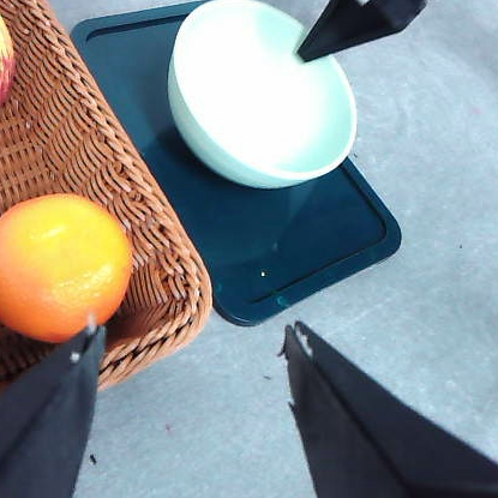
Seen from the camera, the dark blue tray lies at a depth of 0.378 m.
